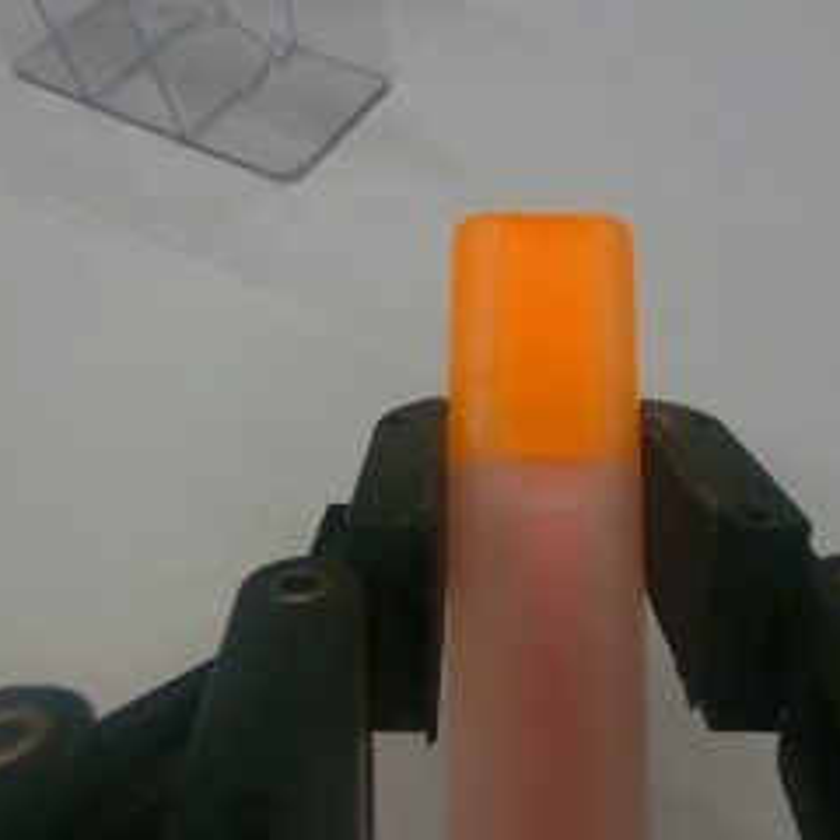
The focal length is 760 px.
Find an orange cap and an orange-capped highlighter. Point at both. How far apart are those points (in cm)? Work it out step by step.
Orange cap: pixel (544, 376), depth ≈ 9.6 cm
Orange-capped highlighter: pixel (544, 607), depth ≈ 8.8 cm
Gap in the image plane ≈ 2.7 cm
Depth gap = 9.6 - 8.8 = 0.8 cm
Distance = √(gap in the image plane² + depth gap²) = √(2.7² + 0.8²) = 2.8 cm
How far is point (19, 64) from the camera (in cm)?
26.1
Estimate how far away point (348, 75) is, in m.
0.251
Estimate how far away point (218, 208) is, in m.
0.227
